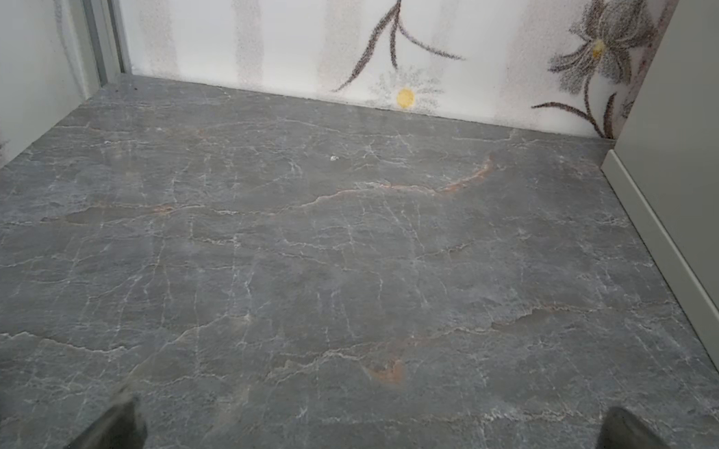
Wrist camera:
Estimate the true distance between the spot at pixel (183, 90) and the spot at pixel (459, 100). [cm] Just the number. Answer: 28.5
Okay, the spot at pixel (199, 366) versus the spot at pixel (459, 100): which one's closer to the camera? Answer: spot at pixel (199, 366)
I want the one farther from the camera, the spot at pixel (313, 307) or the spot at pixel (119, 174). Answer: spot at pixel (119, 174)
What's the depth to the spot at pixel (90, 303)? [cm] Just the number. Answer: 25.5
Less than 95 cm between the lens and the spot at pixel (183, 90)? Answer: Yes.
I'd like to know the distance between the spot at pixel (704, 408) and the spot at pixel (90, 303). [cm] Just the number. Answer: 32.4
